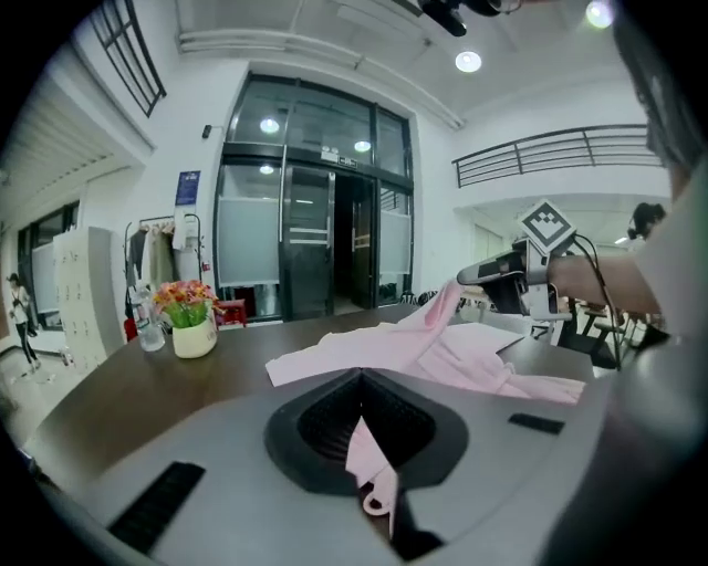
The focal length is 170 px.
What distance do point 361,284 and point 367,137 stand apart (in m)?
3.00

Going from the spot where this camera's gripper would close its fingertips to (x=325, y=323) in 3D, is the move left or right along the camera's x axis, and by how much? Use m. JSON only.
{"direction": "left", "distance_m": 0.122}

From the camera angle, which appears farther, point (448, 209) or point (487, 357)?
point (448, 209)

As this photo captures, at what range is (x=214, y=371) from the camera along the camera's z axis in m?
0.27

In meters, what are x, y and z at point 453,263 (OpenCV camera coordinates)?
(2.319, -0.517, 3.716)

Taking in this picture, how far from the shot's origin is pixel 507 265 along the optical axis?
0.623 feet

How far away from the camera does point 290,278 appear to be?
2402 millimetres

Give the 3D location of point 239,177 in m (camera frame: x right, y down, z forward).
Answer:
(-1.689, -1.547, 1.859)

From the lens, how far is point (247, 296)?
2.24m

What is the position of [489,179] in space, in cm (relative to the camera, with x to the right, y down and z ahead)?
(284.0, -227.0, 267.7)

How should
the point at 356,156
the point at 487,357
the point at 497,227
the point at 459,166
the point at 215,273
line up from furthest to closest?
the point at 497,227 > the point at 459,166 > the point at 356,156 > the point at 215,273 > the point at 487,357

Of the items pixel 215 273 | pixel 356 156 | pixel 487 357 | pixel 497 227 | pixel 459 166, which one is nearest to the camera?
pixel 487 357

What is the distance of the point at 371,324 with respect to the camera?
0.59 metres

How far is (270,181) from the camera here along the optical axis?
6.805 feet

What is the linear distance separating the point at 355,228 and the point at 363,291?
1.27m

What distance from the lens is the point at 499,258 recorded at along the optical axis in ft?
0.65

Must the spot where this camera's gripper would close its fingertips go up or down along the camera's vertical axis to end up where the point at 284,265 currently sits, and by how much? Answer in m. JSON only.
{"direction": "up", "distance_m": 0.329}

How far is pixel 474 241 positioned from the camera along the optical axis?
4.15 metres

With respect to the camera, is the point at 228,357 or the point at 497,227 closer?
the point at 228,357

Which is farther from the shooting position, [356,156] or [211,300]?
[356,156]

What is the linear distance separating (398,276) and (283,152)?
3.09 m

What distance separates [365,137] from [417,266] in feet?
9.31

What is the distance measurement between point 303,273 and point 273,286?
19.54 inches

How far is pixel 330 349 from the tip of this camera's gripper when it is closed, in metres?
0.31

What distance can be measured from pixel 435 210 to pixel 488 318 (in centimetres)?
243.2

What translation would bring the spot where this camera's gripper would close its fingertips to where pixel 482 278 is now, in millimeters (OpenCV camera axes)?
(183, -64, 110)

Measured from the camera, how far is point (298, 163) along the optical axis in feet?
7.05
